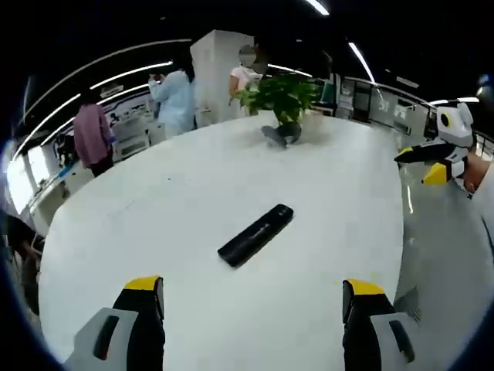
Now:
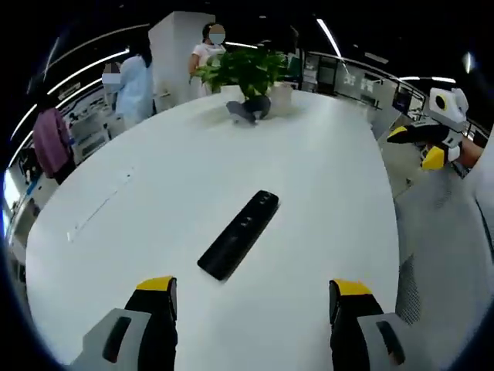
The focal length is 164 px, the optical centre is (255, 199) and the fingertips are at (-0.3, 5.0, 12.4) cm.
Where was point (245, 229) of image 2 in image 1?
[261, 232]
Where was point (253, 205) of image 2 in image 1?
[271, 214]
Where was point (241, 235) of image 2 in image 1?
[257, 236]
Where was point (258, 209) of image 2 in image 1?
[276, 219]
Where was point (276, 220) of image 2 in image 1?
[289, 229]
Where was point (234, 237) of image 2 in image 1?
[252, 236]
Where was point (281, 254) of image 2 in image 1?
[288, 256]
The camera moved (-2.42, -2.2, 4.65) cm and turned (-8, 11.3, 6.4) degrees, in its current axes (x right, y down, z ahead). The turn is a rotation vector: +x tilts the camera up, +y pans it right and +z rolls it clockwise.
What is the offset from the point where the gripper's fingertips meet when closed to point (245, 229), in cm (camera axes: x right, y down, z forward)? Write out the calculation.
Match in image 1: (261, 232)
Lens distortion: small
Without the rotation = (261, 232) rotated by (8, -11.3, -6.4) degrees = (231, 210)
Disparity in y = 210 - 229 = -19 px
Pixels from centre = 210 - 199 = 11 px
Depth = (focal length * move down - pixels from centre * move ahead) / disparity = (164 * (-2.2) - 11 * 4.65) / (-19) = (-360.8 - 51.15) / (-19) = -411.95 / (-19) = 21.7 cm
Right of the camera: about -1.4 cm
Down from the camera: about 4.1 cm
Offset = (right, down, depth) - fingertips = (-1.4, 4.1, 21.7) - (-0.3, 5.0, 12.4) = (-1.1, -0.9, 9.3) cm
Is that point where the fingertips would close? no
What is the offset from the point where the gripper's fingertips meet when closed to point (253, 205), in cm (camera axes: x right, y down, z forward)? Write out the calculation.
Match in image 1: (271, 214)
Lens distortion: small
Without the rotation = (271, 214) rotated by (8, -11.3, -6.4) degrees = (239, 191)
Disparity in x = 239 - 253 = -14 px
Pixels from centre = 239 - 255 = -16 px
Depth = (focal length * move right - pixels from centre * move ahead) / disparity = (164 * (-2.42) - (-16) * 4.65) / (-14) = (-396.88 - (-74.4)) / (-14) = -322.48 / (-14) = 23.0 cm
Right of the camera = (x - centre x) * depth / focal length = (253 - 255) * 23.0 / 164 = -0.3 cm
Down from the camera = (y - centre y) * depth / focal length = (205 - 199) * 23.0 / 164 = 0.8 cm
Offset = (right, down, depth) - fingertips = (-0.3, 0.8, 23.0) - (-0.3, 5.0, 12.4) = (0.0, -4.2, 10.6) cm
Is that point where the fingertips would close? no
